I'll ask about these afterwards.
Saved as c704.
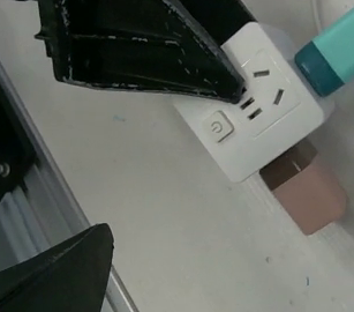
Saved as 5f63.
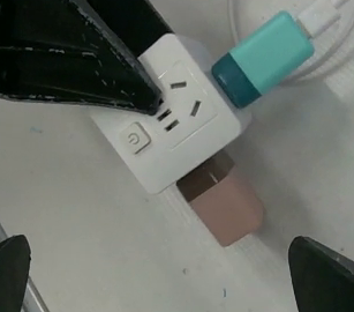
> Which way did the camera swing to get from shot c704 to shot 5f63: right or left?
right
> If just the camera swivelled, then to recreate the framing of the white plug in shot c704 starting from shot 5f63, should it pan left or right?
left
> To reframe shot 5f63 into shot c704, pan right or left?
left
